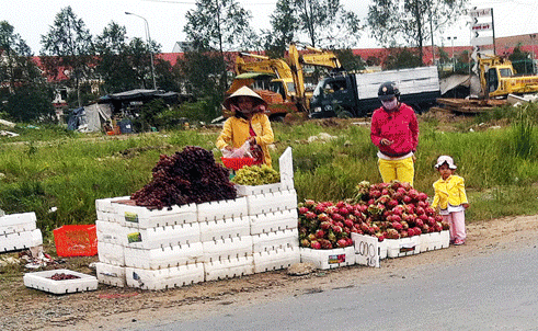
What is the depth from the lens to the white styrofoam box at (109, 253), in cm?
819.5
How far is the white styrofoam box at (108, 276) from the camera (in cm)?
818.8
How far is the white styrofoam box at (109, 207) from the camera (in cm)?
828.1
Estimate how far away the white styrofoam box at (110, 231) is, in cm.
818.8
